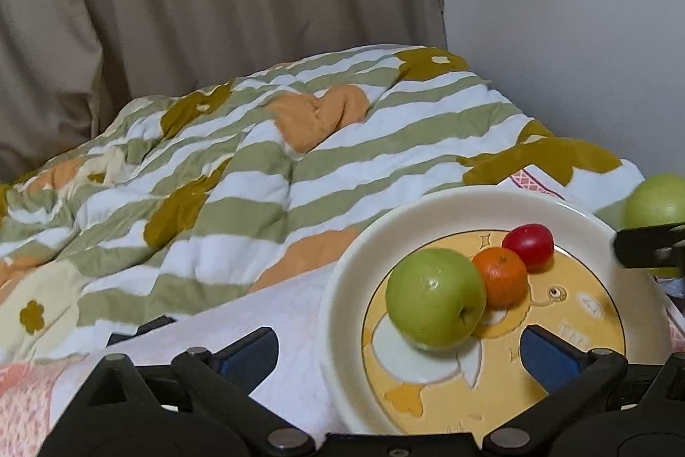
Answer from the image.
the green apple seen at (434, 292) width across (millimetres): 53
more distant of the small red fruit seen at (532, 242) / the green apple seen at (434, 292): small red fruit
